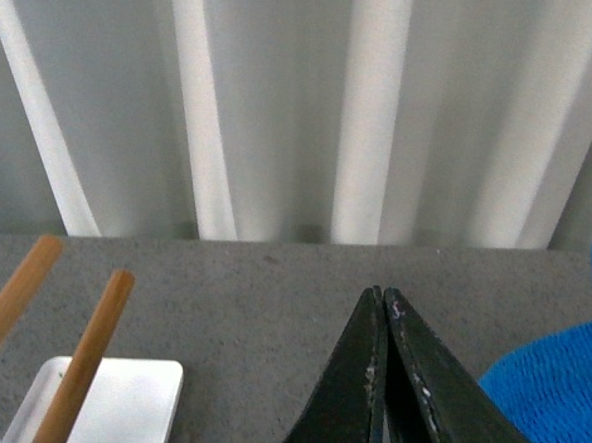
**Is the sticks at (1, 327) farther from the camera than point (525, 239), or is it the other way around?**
point (525, 239)

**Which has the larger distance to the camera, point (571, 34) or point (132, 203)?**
point (132, 203)

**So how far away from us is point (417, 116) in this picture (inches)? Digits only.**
17.7

